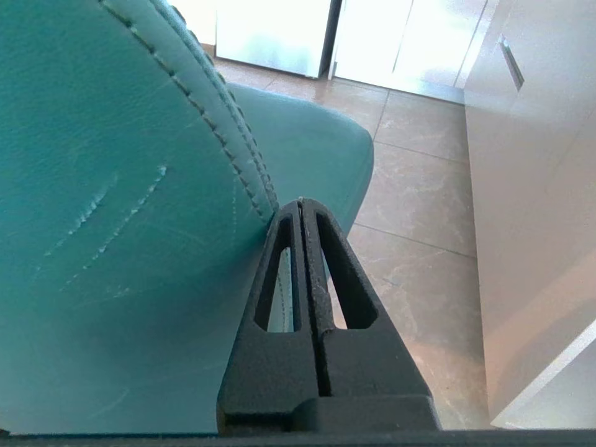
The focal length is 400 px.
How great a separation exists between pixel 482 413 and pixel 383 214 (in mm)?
637

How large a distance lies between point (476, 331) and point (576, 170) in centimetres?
48.5

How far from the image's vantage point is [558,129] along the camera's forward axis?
77.7 cm

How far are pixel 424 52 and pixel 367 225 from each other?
1095 millimetres

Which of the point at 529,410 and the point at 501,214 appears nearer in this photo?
the point at 529,410

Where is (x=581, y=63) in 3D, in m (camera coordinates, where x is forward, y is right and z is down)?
(0.757, 0.514, -0.292)

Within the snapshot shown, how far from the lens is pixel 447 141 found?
5.593 feet

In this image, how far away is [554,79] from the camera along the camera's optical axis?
34.24 inches

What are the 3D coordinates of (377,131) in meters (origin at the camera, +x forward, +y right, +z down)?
(1.725, 0.337, -0.392)

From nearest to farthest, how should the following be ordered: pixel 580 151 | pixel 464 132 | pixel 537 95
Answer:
pixel 580 151
pixel 537 95
pixel 464 132

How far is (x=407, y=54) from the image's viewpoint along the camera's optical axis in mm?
1928

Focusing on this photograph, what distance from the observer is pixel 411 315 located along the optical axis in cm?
102.1

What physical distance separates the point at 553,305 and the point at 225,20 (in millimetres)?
1957

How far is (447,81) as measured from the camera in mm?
1945

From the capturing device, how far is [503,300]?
0.832 metres

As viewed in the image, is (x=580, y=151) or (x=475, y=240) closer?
(x=580, y=151)

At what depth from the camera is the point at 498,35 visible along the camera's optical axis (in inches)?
60.84

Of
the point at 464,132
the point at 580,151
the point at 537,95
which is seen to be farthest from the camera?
the point at 464,132

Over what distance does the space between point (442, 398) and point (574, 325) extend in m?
0.382

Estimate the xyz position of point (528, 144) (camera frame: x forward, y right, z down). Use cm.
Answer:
(92.7, 51.5, -17.6)

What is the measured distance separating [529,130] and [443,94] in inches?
43.62

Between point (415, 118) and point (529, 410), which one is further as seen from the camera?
point (415, 118)

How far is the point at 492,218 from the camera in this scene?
3.467 feet
